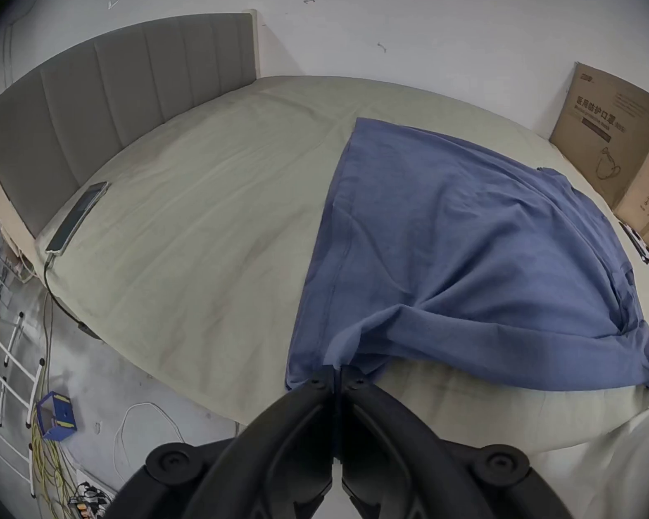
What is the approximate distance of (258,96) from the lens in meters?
0.589

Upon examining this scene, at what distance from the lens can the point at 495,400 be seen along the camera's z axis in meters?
0.123

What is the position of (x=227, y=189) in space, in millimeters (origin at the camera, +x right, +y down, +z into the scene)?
(-121, -87, 270)

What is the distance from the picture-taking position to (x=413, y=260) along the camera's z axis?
19.3cm

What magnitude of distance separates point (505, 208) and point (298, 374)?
30.0cm

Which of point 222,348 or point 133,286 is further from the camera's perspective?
point 133,286

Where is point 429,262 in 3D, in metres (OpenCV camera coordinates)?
(0.090, 0.002, 0.190)

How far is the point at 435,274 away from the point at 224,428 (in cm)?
19.6

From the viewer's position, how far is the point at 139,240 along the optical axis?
219 millimetres

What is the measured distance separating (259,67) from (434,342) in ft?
4.437

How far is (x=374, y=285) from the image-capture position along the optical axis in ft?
0.585

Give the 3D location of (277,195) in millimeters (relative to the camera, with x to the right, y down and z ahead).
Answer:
(-54, -72, 258)

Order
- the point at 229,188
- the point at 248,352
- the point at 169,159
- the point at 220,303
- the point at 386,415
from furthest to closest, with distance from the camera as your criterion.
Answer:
the point at 169,159, the point at 229,188, the point at 220,303, the point at 248,352, the point at 386,415

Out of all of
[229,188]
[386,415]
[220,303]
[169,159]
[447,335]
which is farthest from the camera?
[169,159]

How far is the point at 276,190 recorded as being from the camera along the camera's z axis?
10.46 inches

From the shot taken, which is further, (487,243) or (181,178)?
(181,178)

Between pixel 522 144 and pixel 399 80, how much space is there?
62.8cm

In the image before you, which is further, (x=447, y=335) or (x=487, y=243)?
(x=487, y=243)

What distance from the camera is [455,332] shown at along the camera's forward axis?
0.126 metres

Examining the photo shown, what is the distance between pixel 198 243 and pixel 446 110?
78.3cm

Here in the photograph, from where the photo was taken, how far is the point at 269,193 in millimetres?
262

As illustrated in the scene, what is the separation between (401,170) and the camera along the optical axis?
289 millimetres

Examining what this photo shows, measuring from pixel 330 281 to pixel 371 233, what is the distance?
0.217ft
